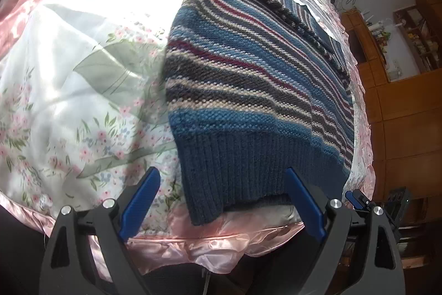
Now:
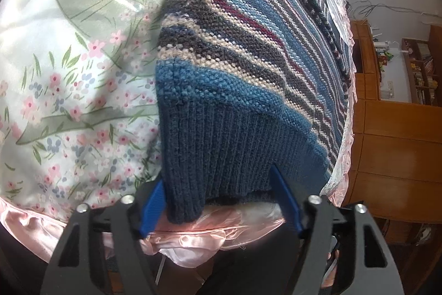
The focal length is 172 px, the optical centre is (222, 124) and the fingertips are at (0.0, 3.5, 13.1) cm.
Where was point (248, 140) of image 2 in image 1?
[250, 154]
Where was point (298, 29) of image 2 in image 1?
[280, 49]
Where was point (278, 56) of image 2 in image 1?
[261, 82]
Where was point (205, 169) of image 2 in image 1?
[218, 181]
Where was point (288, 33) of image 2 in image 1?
[269, 57]
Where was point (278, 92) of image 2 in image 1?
[267, 111]
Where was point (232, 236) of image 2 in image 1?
[258, 239]
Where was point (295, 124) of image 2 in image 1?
[293, 133]
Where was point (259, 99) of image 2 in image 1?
[251, 121]
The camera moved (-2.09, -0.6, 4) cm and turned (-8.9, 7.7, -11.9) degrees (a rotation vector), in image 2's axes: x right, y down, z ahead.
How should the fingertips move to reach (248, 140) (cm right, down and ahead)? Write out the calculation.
Match in image 1: (250, 154)
Lens distortion: small
Corrected for the turn = (250, 154) rotated by (8.9, -7.7, 11.9) degrees = (223, 130)
Disparity in x = 223 - 248 = -25 px
Pixels from centre = 223 - 222 = 1 px
Depth = (focal length * move right - pixels from centre * move ahead) / disparity = (172 * (-2.09) - 1 * 4) / (-25) = (-359.48 - 4) / (-25) = -363.48 / (-25) = 14.5 cm
Right of the camera = (x - centre x) * depth / focal length = (248 - 222) * 14.5 / 172 = 2.2 cm
Down from the camera = (y - centre y) * depth / focal length = (140 - 124) * 14.5 / 172 = 1.3 cm
Offset = (right, down, depth) - fingertips = (2.2, 1.3, 14.5) - (0.0, 3.5, 13.1) = (2.2, -2.2, 1.4) cm
Would the fingertips close on that exact spot? no
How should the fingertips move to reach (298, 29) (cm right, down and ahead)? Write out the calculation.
Match in image 1: (280, 49)
Lens distortion: too large to triangulate
Depth ≈ 19.9 cm
Right of the camera ≈ 10.8 cm
Down from the camera ≈ -13.5 cm
Offset = (right, down, depth) - fingertips = (10.8, -13.5, 19.9) - (0.0, 3.5, 13.1) = (10.8, -17.0, 6.8) cm
Would the fingertips close on that exact spot? no
